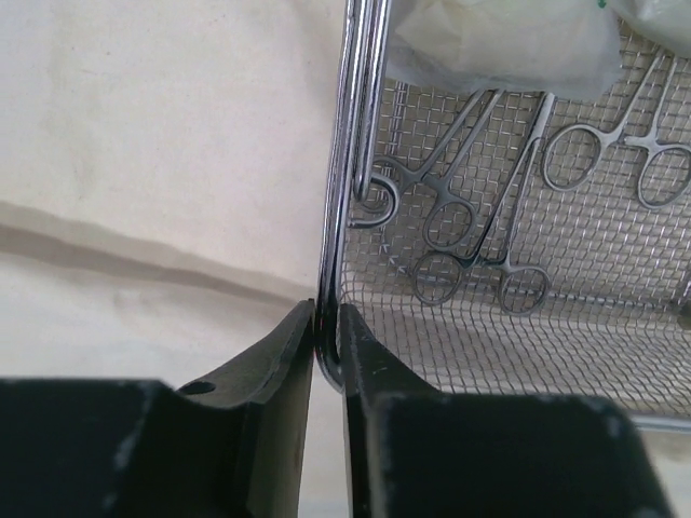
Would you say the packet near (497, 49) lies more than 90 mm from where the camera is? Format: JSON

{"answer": true}

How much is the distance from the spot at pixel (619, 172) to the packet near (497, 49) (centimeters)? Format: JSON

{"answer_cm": 8}

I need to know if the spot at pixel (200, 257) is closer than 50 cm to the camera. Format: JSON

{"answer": true}

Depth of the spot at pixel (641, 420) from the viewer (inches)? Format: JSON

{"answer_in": 7}

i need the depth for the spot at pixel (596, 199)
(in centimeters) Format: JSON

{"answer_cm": 19}

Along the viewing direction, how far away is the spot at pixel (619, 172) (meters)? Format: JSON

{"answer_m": 0.18}

